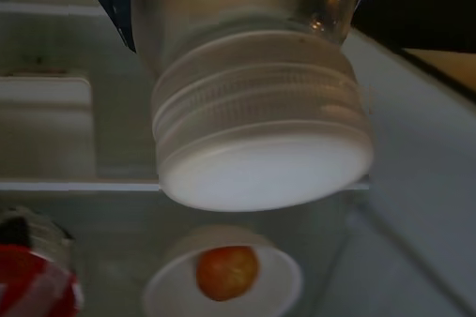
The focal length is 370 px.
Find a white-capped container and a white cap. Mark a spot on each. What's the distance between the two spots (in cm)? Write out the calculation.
White-capped container: at (173, 296), depth: about 33.6 cm
White cap: at (260, 122), depth: about 5.8 cm
Gap across the image: about 17.0 cm
Depth gap = 33.6 - 5.8 = 27.8 cm
Straight-line distance = sqrt(gap across the image^2 + depth gap^2) = sqrt(17.0^2 + 27.8^2) = 32.6 cm
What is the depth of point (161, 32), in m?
0.072
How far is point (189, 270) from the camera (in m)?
0.345
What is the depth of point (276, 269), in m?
0.355
